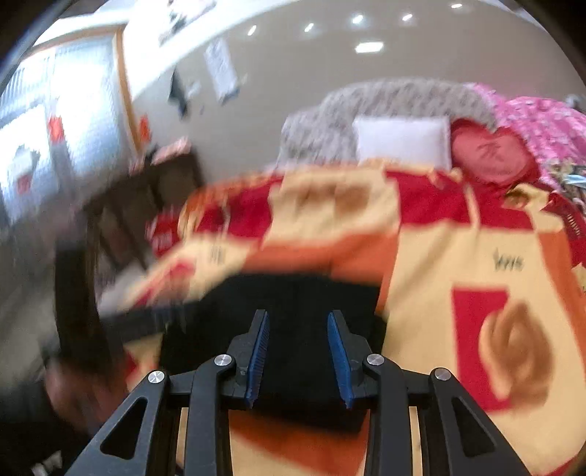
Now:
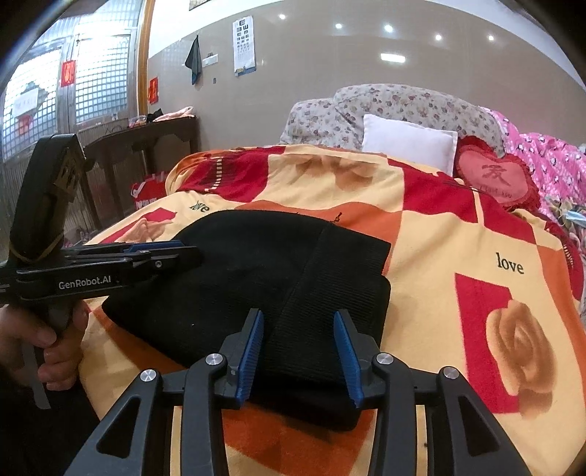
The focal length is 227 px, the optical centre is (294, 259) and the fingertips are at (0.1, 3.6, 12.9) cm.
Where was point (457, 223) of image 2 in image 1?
[453, 230]
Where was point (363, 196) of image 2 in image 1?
[361, 223]
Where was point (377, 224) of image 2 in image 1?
[376, 252]
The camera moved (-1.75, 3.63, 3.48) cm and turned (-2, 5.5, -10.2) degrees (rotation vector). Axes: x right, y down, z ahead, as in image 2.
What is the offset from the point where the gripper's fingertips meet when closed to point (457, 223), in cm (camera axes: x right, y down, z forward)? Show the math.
In image 1: (453, 230)
Lens distortion: too large to triangulate
Depth by eye: about 24.0 cm
Right of the camera: about 21.6 cm
Down from the camera: about -4.8 cm
Offset = (right, down, depth) - fingertips = (21.6, -4.8, 24.0) - (0.1, 3.6, 12.9) = (21.5, -8.4, 11.1) cm
Between the fingers? no
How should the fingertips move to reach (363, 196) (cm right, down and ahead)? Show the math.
In image 1: (361, 223)
Lens distortion: too large to triangulate
Depth by eye: about 31.0 cm
Right of the camera: about 10.0 cm
Down from the camera: about -9.2 cm
Offset = (right, down, depth) - fingertips = (10.0, -9.2, 31.0) - (0.1, 3.6, 12.9) = (9.9, -12.8, 18.1) cm
Between the fingers? no
